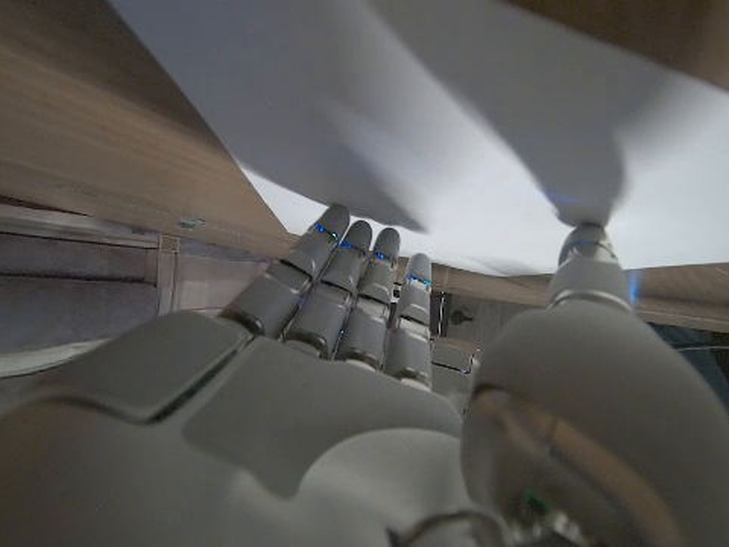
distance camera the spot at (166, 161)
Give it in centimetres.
about 17.5 cm
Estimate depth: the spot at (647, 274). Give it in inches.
about 7.4 in
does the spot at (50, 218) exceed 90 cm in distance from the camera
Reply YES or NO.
NO
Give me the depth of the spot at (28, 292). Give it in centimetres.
about 52.4 cm
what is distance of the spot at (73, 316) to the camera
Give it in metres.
about 0.554 m
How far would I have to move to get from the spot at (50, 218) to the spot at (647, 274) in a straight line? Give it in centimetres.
about 70.1 cm
